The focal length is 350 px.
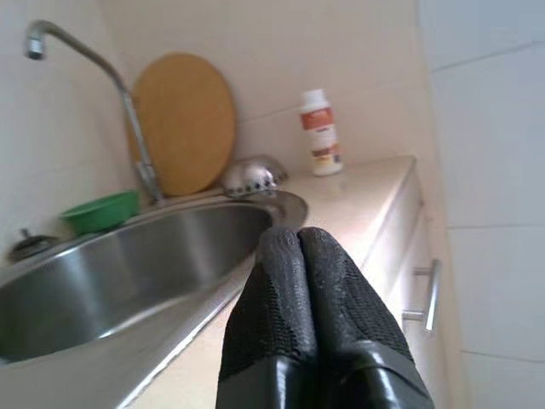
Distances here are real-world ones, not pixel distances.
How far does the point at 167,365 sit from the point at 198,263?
43.4cm

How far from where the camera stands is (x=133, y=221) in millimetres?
616

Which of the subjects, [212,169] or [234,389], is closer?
[234,389]

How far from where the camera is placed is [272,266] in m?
0.07

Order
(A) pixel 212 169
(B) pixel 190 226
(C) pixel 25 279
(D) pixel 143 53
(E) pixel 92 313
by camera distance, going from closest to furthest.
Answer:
(C) pixel 25 279
(E) pixel 92 313
(B) pixel 190 226
(A) pixel 212 169
(D) pixel 143 53

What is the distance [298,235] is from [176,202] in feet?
2.04

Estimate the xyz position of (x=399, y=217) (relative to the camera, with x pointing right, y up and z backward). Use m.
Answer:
(0.145, -0.015, -0.403)

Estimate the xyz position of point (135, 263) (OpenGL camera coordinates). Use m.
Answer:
(-0.236, -0.100, -0.588)

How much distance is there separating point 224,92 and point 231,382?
0.68 meters

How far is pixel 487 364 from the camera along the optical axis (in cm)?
61.5

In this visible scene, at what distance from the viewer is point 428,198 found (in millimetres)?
576

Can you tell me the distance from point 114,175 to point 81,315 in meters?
0.33

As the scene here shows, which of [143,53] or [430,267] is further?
[143,53]

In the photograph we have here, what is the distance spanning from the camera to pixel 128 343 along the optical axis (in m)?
0.23

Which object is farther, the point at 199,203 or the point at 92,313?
the point at 199,203

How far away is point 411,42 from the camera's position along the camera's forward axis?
0.52m

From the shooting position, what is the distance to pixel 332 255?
7.6cm

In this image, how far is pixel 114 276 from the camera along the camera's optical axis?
1.861 feet

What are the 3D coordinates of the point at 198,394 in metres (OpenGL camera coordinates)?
(-0.034, -0.086, -0.156)

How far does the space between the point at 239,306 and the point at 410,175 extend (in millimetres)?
480

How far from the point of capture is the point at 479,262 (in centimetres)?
57.0

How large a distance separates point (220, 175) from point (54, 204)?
305mm

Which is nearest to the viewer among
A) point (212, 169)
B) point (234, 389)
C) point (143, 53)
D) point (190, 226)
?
point (234, 389)
